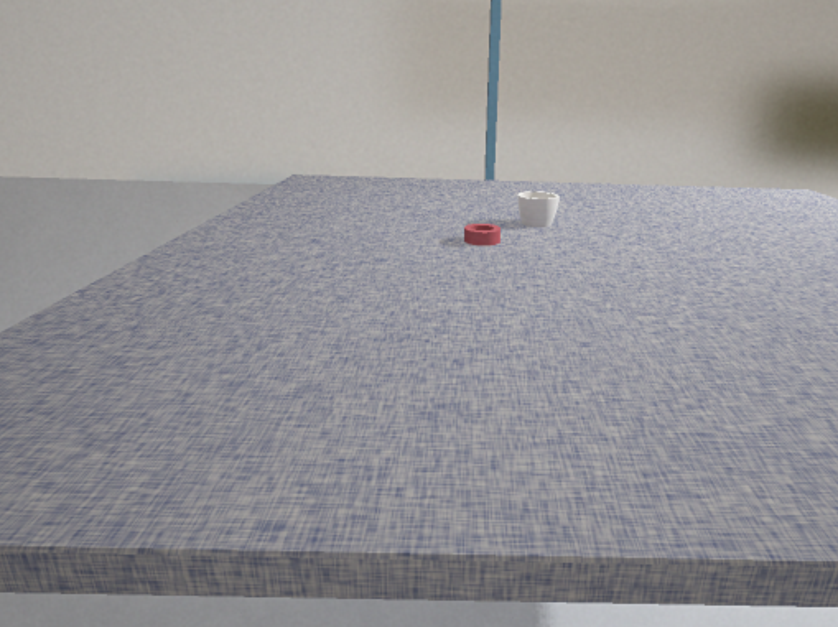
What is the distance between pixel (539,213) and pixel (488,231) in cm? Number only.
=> 12.9
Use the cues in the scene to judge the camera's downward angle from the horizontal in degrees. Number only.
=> 22
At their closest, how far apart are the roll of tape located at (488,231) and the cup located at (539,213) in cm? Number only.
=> 8.8
